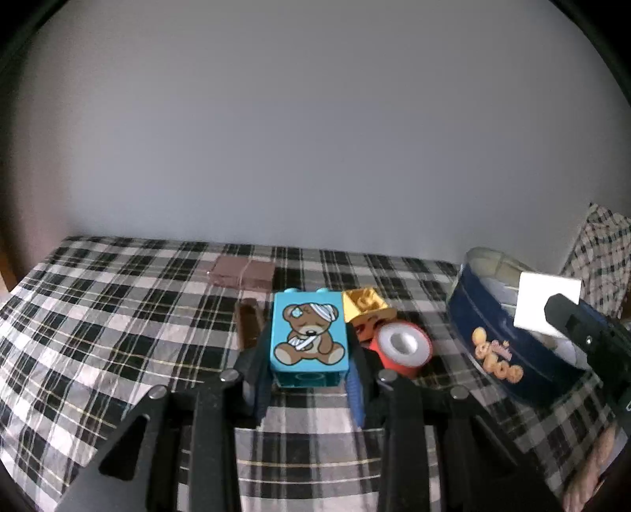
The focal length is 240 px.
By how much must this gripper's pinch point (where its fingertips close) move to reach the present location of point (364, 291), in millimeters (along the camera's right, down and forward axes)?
(53, -15, 89)

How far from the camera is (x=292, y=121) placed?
0.875ft

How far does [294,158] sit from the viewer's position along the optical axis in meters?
0.295

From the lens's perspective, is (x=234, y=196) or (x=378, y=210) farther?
(x=378, y=210)

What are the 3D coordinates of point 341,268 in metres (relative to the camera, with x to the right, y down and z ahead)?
(0.045, -0.001, 0.327)

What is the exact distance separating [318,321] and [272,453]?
10.1 centimetres

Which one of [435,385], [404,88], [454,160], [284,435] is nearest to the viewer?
[284,435]

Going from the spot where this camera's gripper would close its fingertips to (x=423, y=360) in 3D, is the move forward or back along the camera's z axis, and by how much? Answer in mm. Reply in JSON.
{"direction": "forward", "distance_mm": 44}

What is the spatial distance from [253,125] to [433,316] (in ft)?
1.081

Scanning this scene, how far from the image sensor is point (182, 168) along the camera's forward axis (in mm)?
284

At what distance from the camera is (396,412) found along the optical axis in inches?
2.40

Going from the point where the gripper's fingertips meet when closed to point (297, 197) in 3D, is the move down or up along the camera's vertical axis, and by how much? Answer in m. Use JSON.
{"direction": "up", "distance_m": 0.135}

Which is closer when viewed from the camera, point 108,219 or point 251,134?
point 251,134

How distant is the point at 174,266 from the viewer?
0.278 meters

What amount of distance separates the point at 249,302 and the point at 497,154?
1.502 feet

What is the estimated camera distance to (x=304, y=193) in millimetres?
322

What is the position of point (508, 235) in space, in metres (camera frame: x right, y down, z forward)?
(0.431, -0.074, 0.384)

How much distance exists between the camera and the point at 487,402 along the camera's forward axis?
0.155 m

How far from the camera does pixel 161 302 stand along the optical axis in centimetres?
22.0

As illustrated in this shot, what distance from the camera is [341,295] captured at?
109mm

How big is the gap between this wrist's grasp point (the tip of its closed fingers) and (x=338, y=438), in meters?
0.083

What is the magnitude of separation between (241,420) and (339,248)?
323 millimetres

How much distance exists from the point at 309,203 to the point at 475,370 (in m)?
0.296

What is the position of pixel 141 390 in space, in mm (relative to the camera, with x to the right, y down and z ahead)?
(-127, 93, 135)

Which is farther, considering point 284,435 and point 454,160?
point 454,160

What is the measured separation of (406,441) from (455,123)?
39.7cm

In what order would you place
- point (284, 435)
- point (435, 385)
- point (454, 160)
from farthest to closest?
1. point (454, 160)
2. point (435, 385)
3. point (284, 435)
